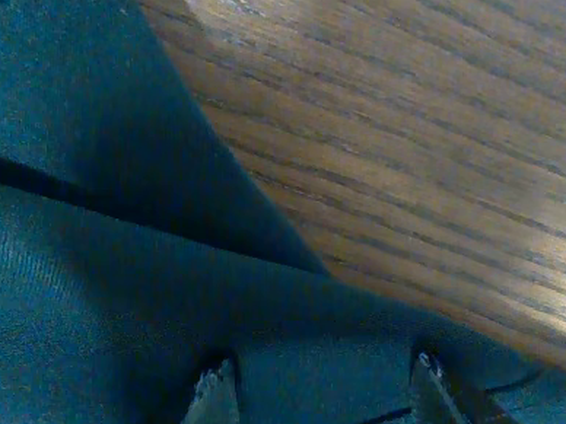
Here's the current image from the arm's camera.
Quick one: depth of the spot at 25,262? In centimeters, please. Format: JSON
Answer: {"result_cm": 9.2}
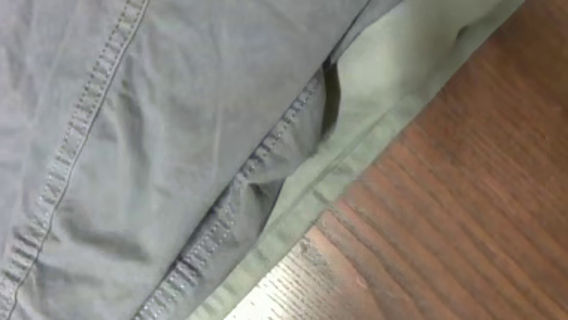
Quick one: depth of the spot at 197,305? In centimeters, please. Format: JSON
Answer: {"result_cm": 25.7}
